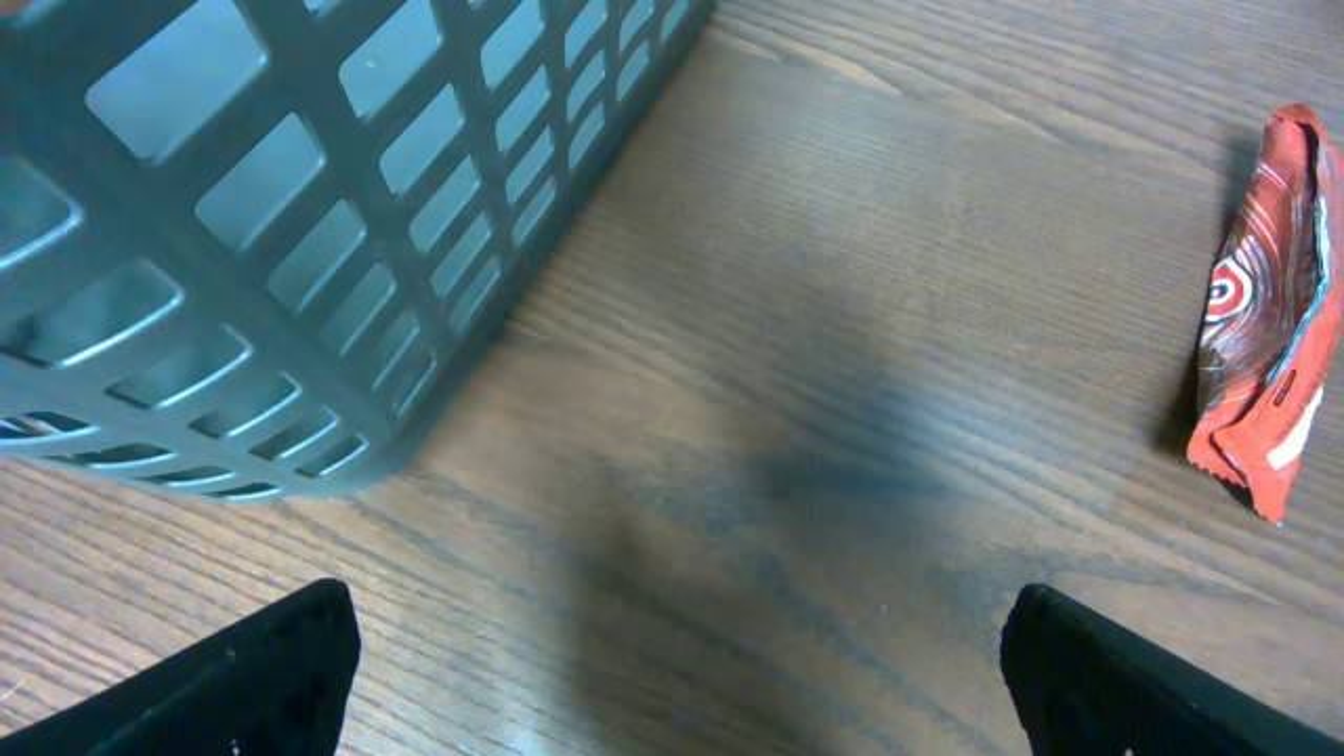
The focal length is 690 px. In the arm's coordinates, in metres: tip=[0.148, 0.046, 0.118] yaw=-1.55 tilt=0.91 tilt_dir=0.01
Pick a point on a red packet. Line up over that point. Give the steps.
Red packet: pixel (1275, 295)
Spot straight below the gripper: (663, 671)
Error right in the image ≈ 0.216 m
Error up in the image ≈ 0.123 m
Image right, in the arm's axes = (cos(yaw), sin(yaw)) = (cos(-1.55), sin(-1.55)) = (0.021, -1.000)
Image up, in the arm's axes = (-sin(yaw), cos(yaw)) = (1.000, 0.021)
Move = error right × image right + error up × image up = 0.216 × (0.021, -1.000) + 0.123 × (1.000, 0.021) = (0.128, -0.213) m
Target = tip + move = (0.148, 0.046) + (0.128, -0.213) = (0.276, -0.167) m
Length of the move = √(0.128² + (-0.213)²) = 0.249 m
Already lined up (within 0.02 m)? 0.249 ≥ 0.02, so no
